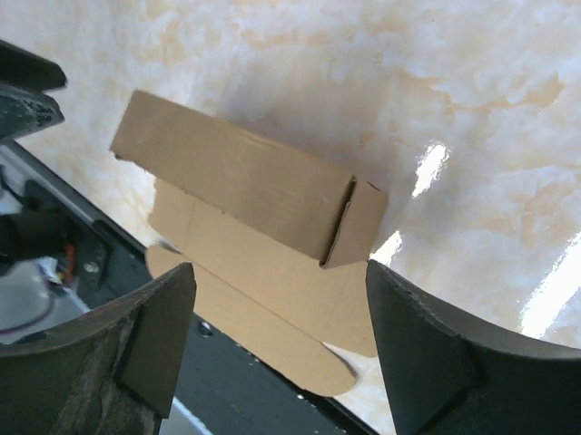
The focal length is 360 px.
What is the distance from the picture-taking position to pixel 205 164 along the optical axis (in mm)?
214

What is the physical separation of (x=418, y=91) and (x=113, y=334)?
0.785ft

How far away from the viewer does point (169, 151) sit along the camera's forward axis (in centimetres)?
22.7

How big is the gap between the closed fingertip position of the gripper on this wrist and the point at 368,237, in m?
0.118

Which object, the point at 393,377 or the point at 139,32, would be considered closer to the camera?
the point at 393,377

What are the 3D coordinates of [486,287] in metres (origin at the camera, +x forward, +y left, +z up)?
(0.239, -0.133, -0.046)

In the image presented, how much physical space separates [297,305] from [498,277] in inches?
6.28

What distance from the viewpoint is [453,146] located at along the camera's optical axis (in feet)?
0.781

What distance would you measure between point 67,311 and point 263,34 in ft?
1.495

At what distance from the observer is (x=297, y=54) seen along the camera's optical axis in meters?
0.285

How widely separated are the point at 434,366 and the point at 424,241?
18.5cm

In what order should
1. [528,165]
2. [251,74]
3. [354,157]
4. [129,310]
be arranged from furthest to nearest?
[251,74]
[354,157]
[528,165]
[129,310]

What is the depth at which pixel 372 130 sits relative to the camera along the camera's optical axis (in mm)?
263

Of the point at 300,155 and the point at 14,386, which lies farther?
the point at 300,155

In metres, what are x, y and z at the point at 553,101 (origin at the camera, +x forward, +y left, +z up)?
(0.209, -0.156, 0.071)

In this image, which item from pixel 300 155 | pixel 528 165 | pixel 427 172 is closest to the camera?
pixel 300 155

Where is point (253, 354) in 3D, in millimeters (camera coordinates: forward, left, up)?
(348, 36, -132)

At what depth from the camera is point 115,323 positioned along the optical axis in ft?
0.269

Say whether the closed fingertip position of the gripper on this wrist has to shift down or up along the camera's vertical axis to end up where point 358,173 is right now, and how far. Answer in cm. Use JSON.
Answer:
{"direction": "up", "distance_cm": 5.6}

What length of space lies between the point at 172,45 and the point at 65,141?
0.722 ft

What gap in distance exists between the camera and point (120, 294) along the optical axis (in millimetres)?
434

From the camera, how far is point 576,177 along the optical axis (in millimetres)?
208

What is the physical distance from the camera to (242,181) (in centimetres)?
20.3

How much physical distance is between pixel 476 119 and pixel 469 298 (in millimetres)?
121

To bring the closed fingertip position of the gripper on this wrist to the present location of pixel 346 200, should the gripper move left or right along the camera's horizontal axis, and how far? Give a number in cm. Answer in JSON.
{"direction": "right", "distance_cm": 3.3}

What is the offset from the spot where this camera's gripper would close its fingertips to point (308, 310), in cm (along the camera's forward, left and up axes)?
(16.1, -1.9, -5.8)

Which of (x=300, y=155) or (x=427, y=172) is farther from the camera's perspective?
(x=427, y=172)
